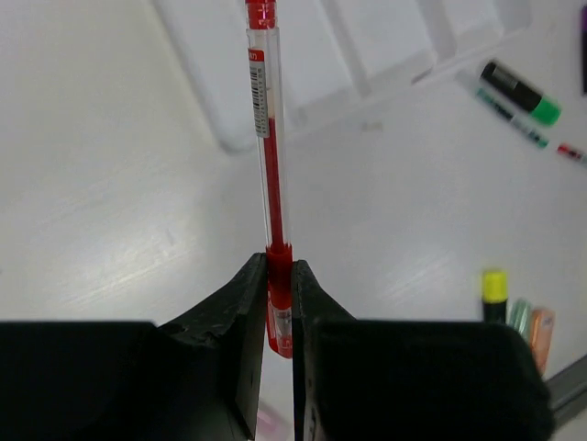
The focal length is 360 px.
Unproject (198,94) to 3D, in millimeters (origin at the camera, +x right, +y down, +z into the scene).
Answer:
(-92, -125, 347)

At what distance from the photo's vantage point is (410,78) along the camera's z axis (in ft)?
1.282

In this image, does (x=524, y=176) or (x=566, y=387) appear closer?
(x=524, y=176)

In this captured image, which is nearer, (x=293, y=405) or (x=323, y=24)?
(x=323, y=24)

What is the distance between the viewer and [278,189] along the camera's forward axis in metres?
0.132

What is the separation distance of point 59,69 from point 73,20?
4.6 centimetres

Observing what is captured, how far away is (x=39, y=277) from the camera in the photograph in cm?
33.4

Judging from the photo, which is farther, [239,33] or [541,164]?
[541,164]

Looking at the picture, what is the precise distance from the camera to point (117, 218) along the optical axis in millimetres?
344

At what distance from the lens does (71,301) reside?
0.341 metres

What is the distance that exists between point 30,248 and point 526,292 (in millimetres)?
547

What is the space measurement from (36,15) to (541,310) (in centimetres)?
62.1

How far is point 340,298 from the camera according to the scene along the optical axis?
0.395 meters

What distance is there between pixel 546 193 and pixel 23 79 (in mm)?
574

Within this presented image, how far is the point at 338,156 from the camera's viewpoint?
0.384 m

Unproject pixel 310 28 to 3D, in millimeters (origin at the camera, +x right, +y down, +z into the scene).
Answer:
(17, -200, 366)

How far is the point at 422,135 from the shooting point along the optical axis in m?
0.402
